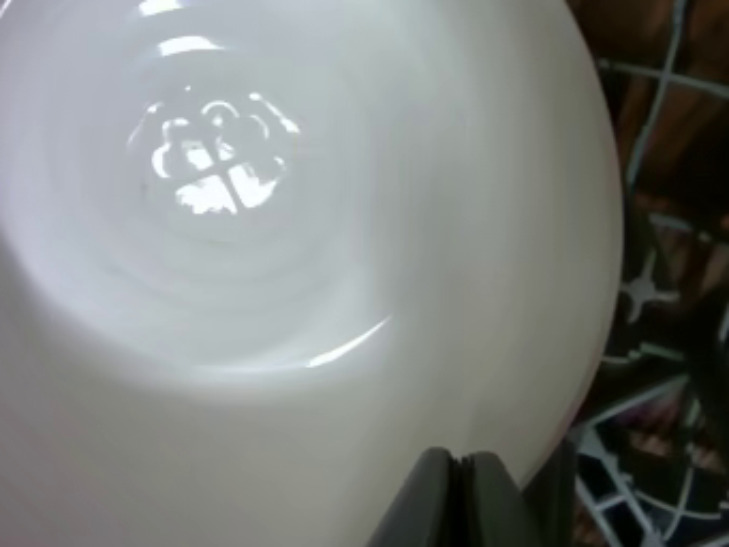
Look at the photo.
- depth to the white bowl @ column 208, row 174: 18.0 cm.
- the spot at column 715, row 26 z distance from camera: 17.6 cm.
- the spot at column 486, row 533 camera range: 6.9 cm.
